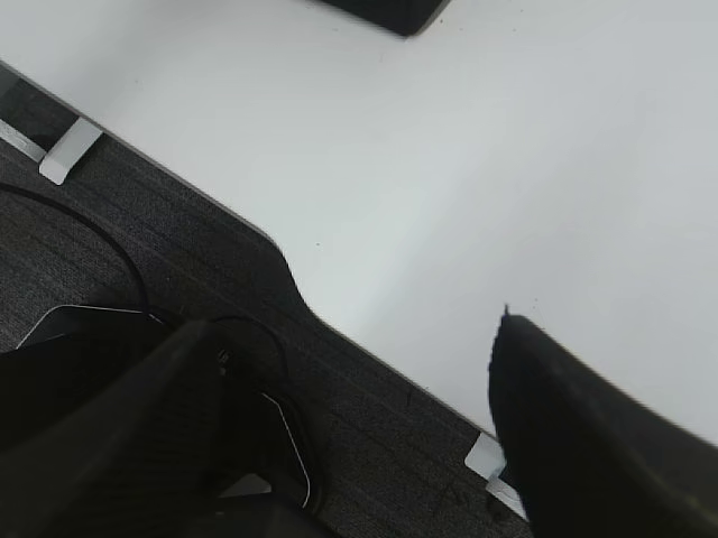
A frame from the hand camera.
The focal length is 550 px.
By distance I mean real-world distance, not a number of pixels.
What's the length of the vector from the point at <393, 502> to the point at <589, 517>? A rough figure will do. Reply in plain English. ~34 in
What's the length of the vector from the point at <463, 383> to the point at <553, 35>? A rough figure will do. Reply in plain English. ~9 in
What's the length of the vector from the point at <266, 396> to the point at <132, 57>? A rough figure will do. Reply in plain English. ~25 in
